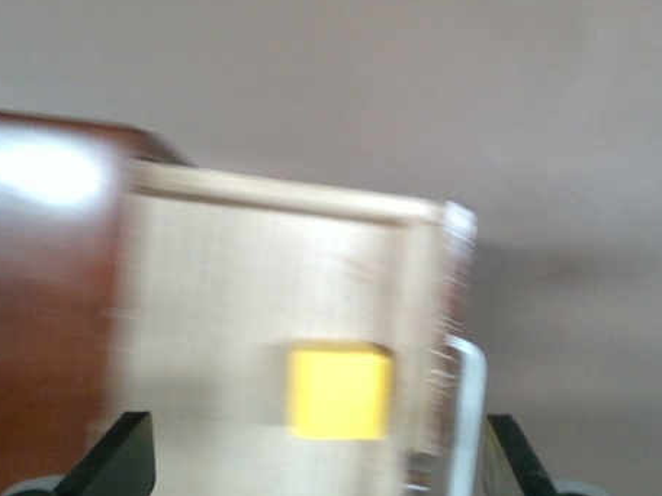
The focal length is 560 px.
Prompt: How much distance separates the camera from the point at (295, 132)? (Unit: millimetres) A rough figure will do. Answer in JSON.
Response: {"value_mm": 480}

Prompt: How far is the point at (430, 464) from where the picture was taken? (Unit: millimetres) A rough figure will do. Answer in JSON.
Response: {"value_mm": 319}

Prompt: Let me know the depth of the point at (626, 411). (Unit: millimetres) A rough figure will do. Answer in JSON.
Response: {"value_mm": 498}

